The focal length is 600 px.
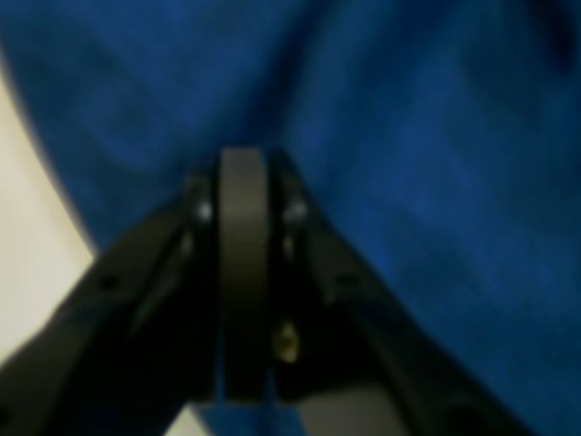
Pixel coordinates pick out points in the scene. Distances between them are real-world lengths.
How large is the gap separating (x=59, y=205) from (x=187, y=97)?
5.2 cm

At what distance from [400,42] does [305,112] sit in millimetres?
30

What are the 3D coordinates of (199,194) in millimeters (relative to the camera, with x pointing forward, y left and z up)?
(105, 16, 4)

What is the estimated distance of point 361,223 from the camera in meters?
0.161

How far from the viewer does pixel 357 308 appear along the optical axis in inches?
3.13

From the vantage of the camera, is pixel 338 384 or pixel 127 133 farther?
pixel 127 133

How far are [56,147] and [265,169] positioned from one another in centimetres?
9.5

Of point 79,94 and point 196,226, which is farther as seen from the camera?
point 79,94

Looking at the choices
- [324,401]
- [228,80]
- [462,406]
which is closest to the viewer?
[462,406]

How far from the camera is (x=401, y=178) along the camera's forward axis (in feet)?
0.527

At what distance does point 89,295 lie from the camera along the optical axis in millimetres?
81

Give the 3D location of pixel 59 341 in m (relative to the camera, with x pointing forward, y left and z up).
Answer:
(0.072, 0.029, -0.015)

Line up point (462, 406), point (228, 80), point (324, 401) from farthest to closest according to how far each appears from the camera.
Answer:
point (228, 80) > point (324, 401) > point (462, 406)

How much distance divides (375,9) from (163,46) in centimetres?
6.0

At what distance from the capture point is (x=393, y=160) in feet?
0.528

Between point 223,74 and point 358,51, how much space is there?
0.123 feet

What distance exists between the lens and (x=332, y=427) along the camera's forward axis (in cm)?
8.7

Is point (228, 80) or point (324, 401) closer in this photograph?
point (324, 401)

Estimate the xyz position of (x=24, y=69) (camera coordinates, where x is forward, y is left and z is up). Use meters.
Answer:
(0.178, 0.082, 0.046)

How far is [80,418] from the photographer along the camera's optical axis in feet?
0.212

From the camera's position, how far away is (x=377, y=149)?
161 mm

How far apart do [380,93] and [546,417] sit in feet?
0.300

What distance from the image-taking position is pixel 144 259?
89mm
